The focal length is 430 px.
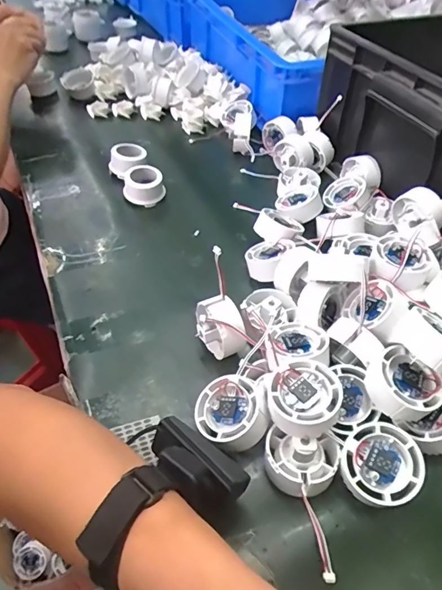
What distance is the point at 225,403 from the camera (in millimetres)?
337

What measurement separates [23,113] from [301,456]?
71.7 cm

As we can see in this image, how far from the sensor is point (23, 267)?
0.805 metres

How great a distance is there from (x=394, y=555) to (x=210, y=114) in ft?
2.144

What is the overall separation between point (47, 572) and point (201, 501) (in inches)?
25.83

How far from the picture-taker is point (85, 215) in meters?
0.562

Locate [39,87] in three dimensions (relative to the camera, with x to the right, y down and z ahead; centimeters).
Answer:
(-32.4, -37.1, 76.2)

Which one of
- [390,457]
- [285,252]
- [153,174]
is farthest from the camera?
[153,174]

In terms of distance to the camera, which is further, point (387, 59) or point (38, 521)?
point (387, 59)

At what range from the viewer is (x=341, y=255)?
0.391 metres

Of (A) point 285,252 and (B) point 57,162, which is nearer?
(A) point 285,252

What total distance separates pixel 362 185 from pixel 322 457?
0.340 m

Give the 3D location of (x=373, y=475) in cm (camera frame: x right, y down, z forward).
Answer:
(10.7, 12.6, 29.8)

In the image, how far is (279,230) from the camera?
1.595ft

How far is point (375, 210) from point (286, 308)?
19.9 cm

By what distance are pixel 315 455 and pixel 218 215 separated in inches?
12.98

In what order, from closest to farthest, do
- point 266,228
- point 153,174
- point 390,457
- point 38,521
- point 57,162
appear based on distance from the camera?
point 38,521 → point 390,457 → point 266,228 → point 153,174 → point 57,162

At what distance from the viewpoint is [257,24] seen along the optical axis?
33.61 inches

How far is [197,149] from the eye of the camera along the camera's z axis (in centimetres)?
66.8

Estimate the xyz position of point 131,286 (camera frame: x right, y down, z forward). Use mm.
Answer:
(-100, -9, 472)

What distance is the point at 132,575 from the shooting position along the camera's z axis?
232 mm

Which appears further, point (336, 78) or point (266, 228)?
point (336, 78)

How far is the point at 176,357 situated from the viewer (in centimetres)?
41.0
